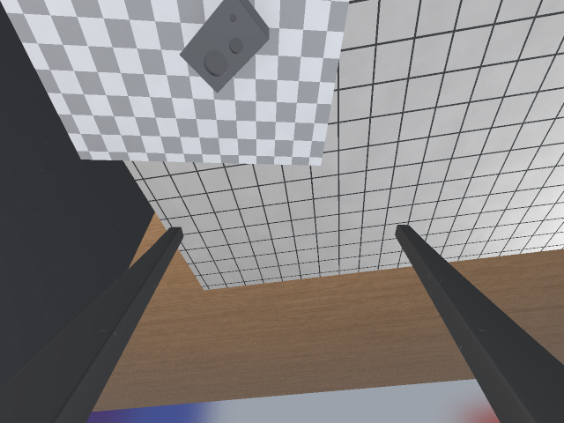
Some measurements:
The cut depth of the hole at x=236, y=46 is 0.9 cm.
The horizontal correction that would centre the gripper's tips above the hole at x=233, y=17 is 7.4 cm.
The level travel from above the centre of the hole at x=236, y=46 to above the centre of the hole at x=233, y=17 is 2.5 cm.
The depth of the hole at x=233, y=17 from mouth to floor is 0.5 cm.
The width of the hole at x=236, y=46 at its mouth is 1.6 cm.
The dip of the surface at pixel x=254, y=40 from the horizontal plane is 0 degrees.
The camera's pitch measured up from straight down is 42 degrees.
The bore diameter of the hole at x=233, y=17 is 0.7 cm.
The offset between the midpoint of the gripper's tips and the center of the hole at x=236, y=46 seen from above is 5.6 cm.
